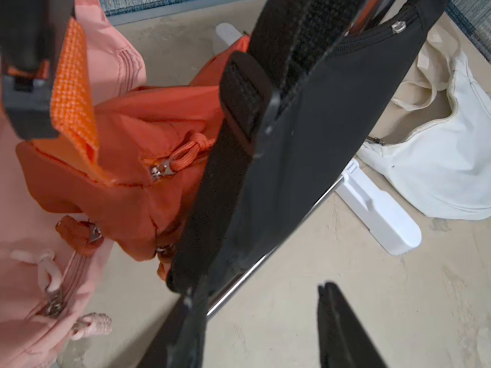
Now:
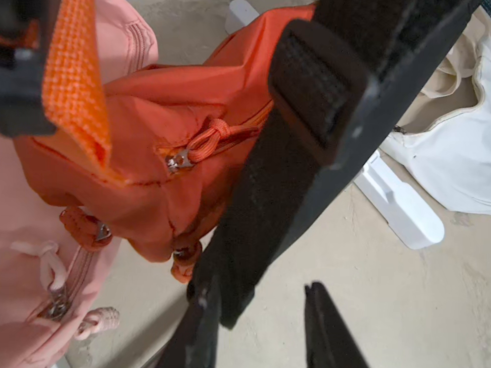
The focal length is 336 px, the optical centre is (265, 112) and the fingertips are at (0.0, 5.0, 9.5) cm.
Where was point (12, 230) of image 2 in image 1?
[12, 242]
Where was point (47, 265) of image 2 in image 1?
[44, 270]
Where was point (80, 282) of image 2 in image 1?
[75, 284]
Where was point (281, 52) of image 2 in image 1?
[225, 75]
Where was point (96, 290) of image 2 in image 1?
[89, 291]
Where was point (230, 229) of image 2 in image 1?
[196, 221]
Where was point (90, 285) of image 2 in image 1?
[83, 286]
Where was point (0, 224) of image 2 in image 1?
[2, 236]
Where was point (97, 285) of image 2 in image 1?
[90, 286]
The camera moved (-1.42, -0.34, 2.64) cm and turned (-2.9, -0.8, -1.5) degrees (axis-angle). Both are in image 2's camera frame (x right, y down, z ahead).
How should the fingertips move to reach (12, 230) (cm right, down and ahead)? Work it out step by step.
Same point in image 1: (12, 242)
Lens distortion: small, but non-square pixels can throw off triangulation
Estimated depth ~ 21.9 cm
Right of the camera ~ -16.5 cm
Down from the camera ~ 7.3 cm
From the fingertips = (right, down, depth) - fingertips = (-16.5, 7.3, 21.9) - (0.0, 5.0, 9.5) = (-16.5, 2.3, 12.4) cm
If I closed now, would that point be between the fingertips? no
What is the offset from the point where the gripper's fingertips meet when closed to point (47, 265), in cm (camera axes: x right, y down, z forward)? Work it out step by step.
Same point in image 1: (44, 270)
Lens distortion: small
Without the rotation = (44, 270) rotated by (2.9, 0.8, 1.5) degrees = (52, 243)
Parallax in y = 243 - 265 = -22 px
Pixels from centre = 243 - 112 = 131 px
Depth = (focal length * move down - pixels from centre * move ahead) / parallax = (336 * (-0.34) - 131 * 2.64) / (-22) = (-114.24 - 345.84) / (-22) = -460.08 / (-22) = 20.9 cm
Right of the camera ~ -13.5 cm
Down from the camera ~ 8.9 cm
From the fingertips = (right, down, depth) - fingertips = (-13.5, 8.9, 20.9) - (0.0, 5.0, 9.5) = (-13.5, 3.9, 11.4) cm
If I closed now, would that point be between the fingertips? no
